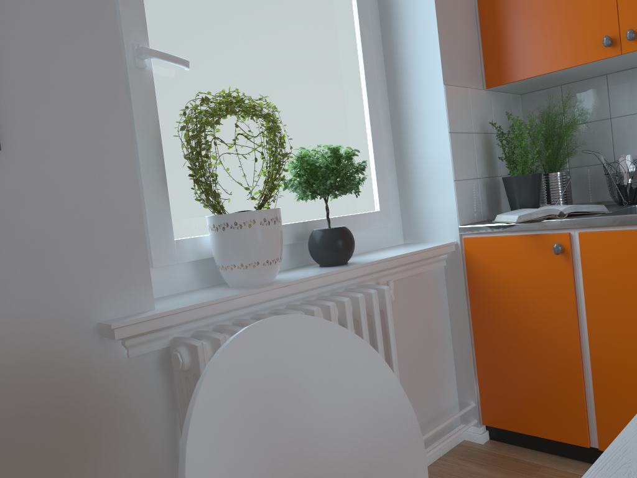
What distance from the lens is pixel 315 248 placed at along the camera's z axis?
1777mm

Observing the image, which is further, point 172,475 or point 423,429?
point 423,429

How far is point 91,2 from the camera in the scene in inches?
49.6

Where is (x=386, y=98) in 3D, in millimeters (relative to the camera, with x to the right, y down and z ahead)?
(355, -566, 2314)

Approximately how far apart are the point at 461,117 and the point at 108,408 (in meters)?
1.68

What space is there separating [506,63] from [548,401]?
1.33 metres

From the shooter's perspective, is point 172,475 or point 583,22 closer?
point 172,475

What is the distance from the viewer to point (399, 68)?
227 centimetres

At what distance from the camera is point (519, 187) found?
2.16 m

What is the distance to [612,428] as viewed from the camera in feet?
6.01

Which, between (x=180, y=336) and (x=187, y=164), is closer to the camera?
(x=180, y=336)

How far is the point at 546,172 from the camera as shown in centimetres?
236

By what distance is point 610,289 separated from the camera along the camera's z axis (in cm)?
179

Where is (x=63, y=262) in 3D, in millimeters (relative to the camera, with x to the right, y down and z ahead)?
(-514, 64, 1190)

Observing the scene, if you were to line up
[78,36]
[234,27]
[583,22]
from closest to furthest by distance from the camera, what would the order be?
[78,36], [234,27], [583,22]

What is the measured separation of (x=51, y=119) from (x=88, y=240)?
272 millimetres

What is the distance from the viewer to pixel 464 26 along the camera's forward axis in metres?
2.27

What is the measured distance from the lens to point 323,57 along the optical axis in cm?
204

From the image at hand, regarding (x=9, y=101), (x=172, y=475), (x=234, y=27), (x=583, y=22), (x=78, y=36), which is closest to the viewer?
(x=9, y=101)

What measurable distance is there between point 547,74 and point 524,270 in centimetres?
80

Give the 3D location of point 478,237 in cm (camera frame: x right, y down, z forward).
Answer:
(67, 2, 210)

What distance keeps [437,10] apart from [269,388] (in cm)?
188

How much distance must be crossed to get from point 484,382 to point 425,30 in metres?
1.40
